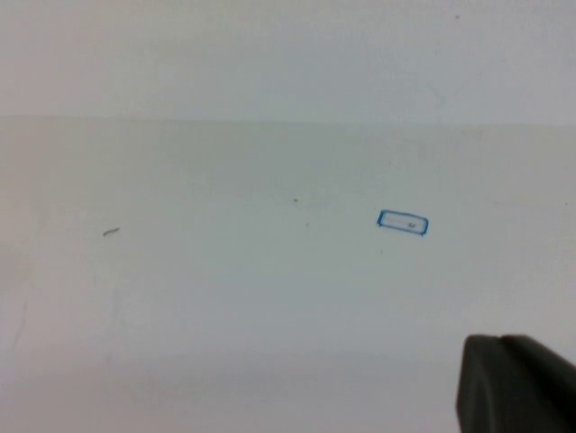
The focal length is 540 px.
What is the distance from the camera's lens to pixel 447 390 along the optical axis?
28.1cm

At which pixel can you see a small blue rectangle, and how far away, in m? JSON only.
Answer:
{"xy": [402, 223], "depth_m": 0.391}

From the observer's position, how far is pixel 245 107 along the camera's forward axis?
507 mm

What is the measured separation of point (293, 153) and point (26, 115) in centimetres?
26.0

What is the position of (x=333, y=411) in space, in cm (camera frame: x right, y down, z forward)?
(2.3, 9.6, 26.8)

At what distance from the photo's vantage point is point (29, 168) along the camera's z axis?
441 millimetres

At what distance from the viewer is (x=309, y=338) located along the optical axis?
304 millimetres

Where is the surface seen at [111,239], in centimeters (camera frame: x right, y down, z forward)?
(-12.0, 1.6, 36.8)

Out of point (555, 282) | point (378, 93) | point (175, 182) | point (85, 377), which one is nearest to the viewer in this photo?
point (85, 377)

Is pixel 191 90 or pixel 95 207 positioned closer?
pixel 95 207

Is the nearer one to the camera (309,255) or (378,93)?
(309,255)

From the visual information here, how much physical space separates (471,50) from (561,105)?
103 mm

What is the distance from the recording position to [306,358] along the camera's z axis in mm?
293

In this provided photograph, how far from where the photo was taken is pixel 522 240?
14.98 inches

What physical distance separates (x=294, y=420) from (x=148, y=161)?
264 mm

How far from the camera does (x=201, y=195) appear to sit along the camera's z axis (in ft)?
1.351

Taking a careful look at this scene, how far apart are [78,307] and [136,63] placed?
26.6 centimetres

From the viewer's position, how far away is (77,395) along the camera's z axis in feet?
0.890
